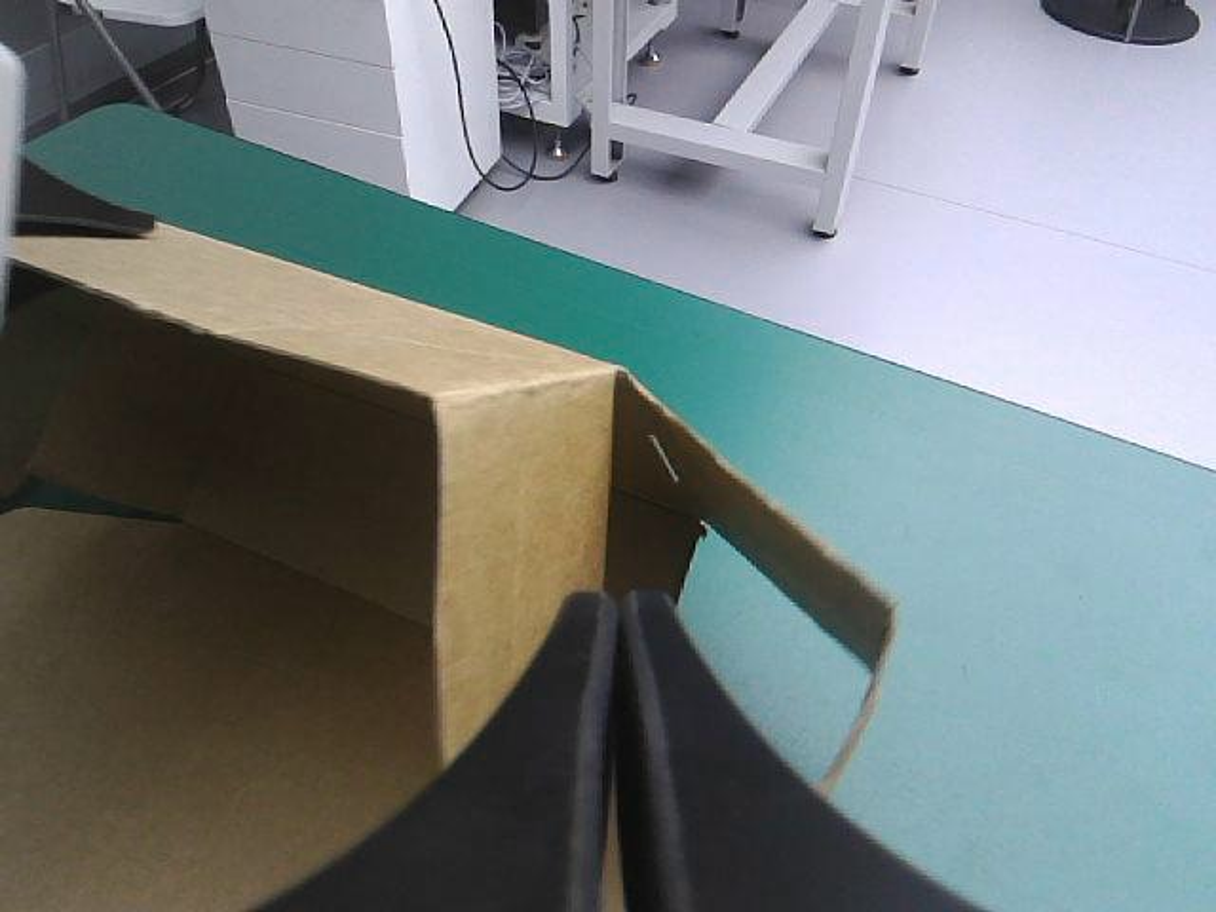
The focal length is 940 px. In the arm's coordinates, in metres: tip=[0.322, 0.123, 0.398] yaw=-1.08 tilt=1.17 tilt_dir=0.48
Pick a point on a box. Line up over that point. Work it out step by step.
Box: pixel (183, 669)
Where the gripper would land: below the image
Error right in the image ~ -0.180 m
Error up in the image ~ 0.158 m
Image right, in the arm's axes = (cos(yaw), sin(yaw)) = (cos(-1.08), sin(-1.08)) = (0.471, -0.882)
Image up, in the arm's axes = (-sin(yaw), cos(yaw)) = (0.882, 0.471)
Move = error right * image right + error up * image up = -0.180 * (0.471, -0.882) + 0.158 * (0.882, 0.471) = (0.055, 0.233) m
Target = tip + move = (0.322, 0.123) + (0.055, 0.233) = (0.377, 0.356) m
Length of the move = sqrt(0.055**2 + 0.233**2) = 0.239 m
Lined up before moving (within 0.02 m)? 0.239 >= 0.02, so no
